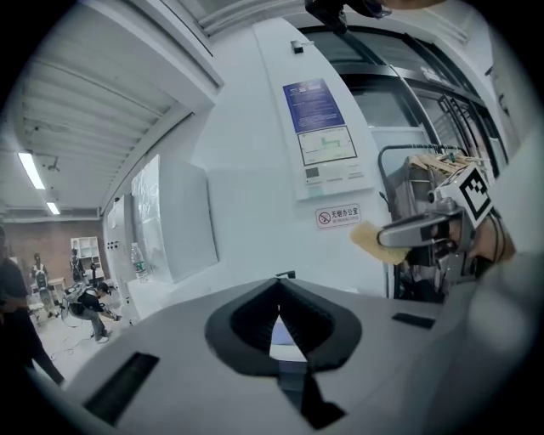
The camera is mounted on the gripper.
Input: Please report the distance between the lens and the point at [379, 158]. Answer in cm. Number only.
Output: 54.0
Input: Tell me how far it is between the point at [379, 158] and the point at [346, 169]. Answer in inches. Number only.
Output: 8.2
